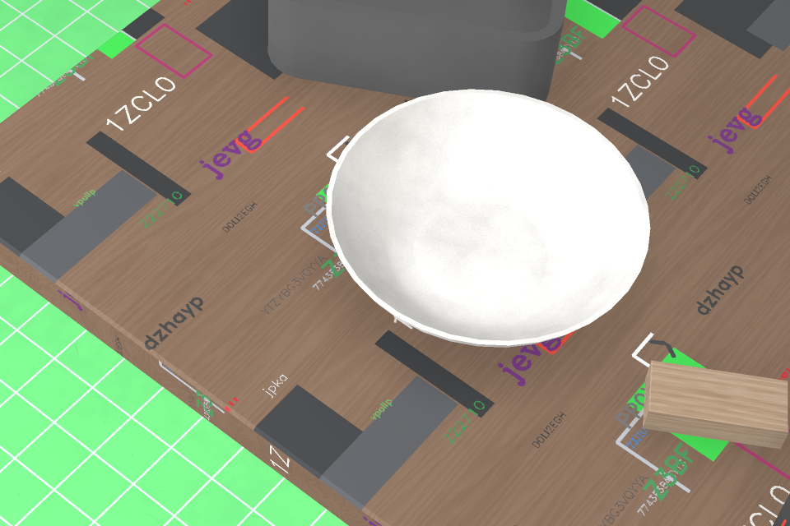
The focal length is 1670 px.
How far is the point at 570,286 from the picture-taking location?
95.6 centimetres

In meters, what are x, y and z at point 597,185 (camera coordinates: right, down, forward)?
(0.118, -0.046, 0.979)

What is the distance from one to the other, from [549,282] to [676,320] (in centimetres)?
7.6

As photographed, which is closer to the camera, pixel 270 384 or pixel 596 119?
pixel 270 384

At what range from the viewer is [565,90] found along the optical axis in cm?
105.8

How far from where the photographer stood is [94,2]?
7.150 feet

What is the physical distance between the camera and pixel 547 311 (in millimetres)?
945

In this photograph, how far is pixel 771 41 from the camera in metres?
1.096

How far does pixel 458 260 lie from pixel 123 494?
0.886 meters

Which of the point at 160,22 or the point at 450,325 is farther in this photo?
the point at 160,22

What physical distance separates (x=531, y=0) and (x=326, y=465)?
1.229 feet

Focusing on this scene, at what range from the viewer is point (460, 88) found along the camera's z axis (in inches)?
40.63

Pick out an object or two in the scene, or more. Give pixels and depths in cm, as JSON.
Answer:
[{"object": "block", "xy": [716, 404], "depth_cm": 90.2}]

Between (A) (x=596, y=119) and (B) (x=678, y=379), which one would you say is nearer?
(B) (x=678, y=379)

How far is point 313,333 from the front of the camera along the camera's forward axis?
36.84 inches

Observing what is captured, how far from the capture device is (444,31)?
99.5 centimetres

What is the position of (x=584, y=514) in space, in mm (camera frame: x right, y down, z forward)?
(100, 133, 879)

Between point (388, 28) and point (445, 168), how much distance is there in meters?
0.091
